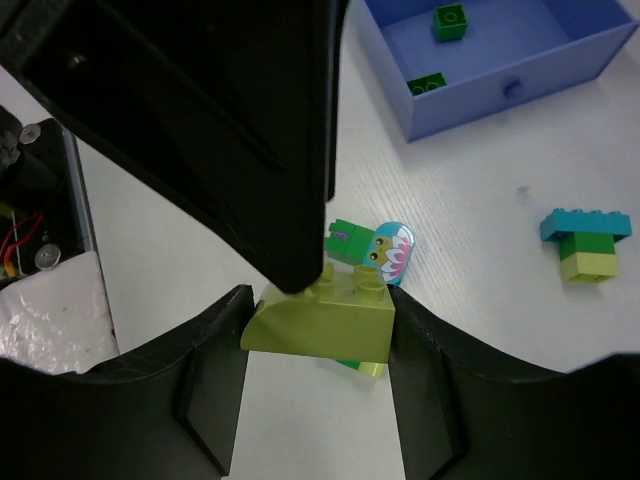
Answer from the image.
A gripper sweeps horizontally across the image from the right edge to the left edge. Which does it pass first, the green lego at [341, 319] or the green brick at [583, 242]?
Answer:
the green brick
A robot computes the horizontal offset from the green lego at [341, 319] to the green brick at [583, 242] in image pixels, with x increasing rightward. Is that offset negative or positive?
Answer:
positive
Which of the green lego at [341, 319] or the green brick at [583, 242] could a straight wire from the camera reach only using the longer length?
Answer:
the green brick
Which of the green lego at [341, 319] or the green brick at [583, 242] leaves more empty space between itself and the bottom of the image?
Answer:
the green brick
